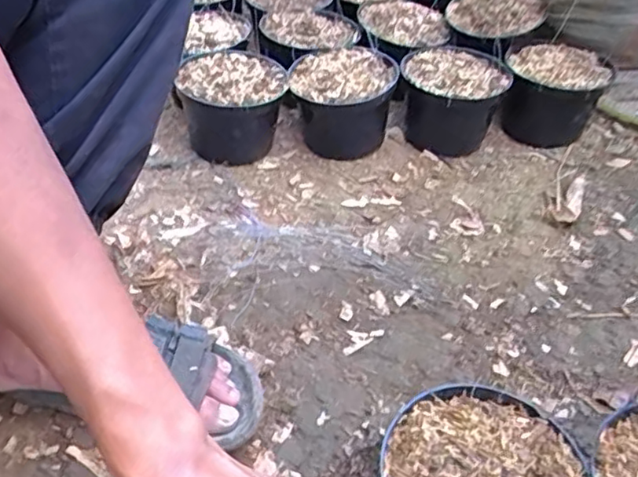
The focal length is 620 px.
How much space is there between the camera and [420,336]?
640 mm

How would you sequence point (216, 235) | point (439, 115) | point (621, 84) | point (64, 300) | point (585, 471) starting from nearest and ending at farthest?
point (64, 300) < point (585, 471) < point (216, 235) < point (439, 115) < point (621, 84)

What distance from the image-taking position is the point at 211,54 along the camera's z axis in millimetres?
847

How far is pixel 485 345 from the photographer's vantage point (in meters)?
0.632

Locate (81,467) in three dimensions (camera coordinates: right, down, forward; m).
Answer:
(-0.201, 0.195, 0.523)

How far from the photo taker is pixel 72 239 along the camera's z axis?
0.314 metres

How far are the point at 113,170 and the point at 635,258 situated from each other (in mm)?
590

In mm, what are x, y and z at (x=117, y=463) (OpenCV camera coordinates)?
(-106, 118, 324)

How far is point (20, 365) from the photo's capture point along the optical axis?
0.515m

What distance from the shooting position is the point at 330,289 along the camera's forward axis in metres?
0.676

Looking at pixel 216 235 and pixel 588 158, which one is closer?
pixel 216 235

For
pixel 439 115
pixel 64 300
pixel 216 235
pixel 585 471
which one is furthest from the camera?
pixel 439 115

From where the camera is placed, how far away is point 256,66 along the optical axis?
2.695 ft

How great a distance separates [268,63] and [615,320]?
0.530 metres

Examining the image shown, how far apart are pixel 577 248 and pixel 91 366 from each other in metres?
0.594

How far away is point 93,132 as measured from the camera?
17.79 inches

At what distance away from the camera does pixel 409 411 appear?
1.536ft

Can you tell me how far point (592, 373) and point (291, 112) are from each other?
553 millimetres

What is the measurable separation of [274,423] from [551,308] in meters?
0.323

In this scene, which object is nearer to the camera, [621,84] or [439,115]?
[439,115]

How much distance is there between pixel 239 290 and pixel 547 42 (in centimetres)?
57.2

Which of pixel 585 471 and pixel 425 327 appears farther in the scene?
pixel 425 327

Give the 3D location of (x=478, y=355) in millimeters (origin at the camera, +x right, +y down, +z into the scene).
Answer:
(161, 118, 624)
